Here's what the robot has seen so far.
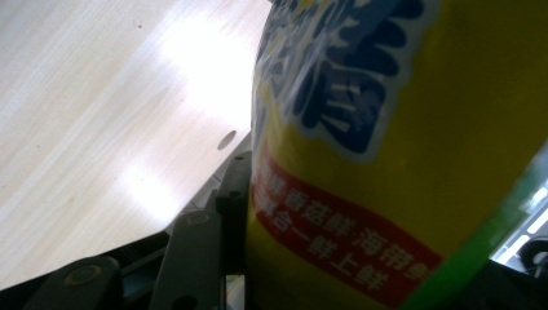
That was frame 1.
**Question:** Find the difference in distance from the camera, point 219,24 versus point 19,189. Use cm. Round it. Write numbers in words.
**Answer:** Five centimetres

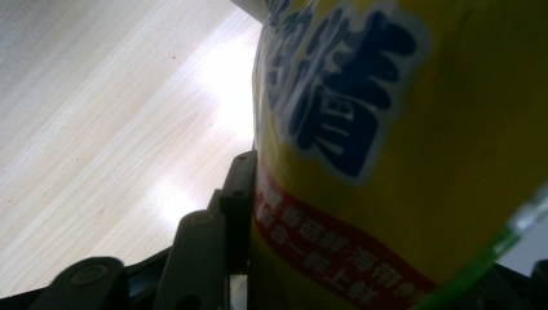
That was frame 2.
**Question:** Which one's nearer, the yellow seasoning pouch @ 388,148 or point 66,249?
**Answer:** The yellow seasoning pouch @ 388,148

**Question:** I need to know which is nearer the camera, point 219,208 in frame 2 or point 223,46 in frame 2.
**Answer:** Point 219,208 in frame 2

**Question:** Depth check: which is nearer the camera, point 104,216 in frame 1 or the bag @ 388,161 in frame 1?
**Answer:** The bag @ 388,161 in frame 1

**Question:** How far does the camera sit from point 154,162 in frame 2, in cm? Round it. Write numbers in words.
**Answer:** Thirty-two centimetres

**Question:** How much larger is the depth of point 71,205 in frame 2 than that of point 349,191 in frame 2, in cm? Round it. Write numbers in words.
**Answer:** Twenty-one centimetres

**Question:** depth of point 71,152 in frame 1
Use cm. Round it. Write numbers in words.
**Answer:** Twenty-four centimetres

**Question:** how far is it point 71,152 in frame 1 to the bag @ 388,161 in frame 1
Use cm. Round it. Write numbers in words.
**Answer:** Twenty-eight centimetres

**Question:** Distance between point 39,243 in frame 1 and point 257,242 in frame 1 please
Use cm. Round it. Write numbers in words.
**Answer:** Thirty-five centimetres

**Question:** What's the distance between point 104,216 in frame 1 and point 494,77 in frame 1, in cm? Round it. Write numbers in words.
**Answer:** Forty-four centimetres

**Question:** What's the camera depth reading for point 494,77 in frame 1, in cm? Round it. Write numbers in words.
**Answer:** Four centimetres

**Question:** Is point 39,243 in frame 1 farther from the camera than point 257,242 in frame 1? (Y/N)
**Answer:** Y

